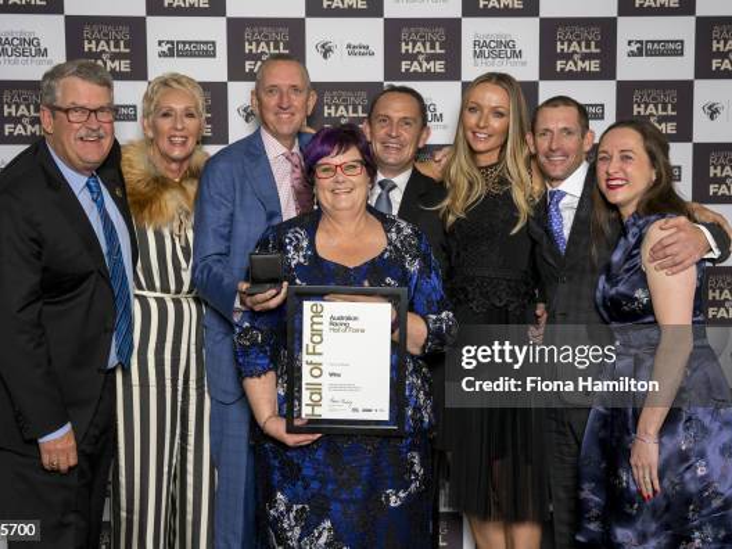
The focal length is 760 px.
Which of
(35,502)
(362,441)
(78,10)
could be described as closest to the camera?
(362,441)

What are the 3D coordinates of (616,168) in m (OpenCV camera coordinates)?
(0.78, -0.33, 2.38)

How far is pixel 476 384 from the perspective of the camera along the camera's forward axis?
2.69m

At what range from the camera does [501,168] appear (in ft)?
9.18

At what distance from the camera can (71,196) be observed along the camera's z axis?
248 cm

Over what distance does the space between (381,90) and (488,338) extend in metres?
1.22

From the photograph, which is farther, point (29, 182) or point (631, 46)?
point (631, 46)

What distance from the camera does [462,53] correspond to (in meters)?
3.47

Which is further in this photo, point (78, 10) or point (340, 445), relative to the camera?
point (78, 10)

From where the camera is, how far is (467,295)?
8.74 ft

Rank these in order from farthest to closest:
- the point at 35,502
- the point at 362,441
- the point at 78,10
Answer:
1. the point at 78,10
2. the point at 35,502
3. the point at 362,441

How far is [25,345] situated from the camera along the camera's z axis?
7.64 ft

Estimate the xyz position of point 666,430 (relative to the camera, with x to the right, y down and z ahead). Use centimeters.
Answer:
(88, 46, 224)

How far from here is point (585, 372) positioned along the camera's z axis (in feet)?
8.74

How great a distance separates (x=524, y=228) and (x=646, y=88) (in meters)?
1.27

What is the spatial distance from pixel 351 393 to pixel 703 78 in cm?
249

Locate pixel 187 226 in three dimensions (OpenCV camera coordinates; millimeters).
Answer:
(-646, -173, 2772)

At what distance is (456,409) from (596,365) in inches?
19.9

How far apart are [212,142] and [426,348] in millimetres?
1777

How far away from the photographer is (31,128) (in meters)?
3.38

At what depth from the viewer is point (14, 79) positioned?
3.35 metres

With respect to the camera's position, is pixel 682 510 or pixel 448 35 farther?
pixel 448 35

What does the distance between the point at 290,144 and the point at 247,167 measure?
8.3 inches
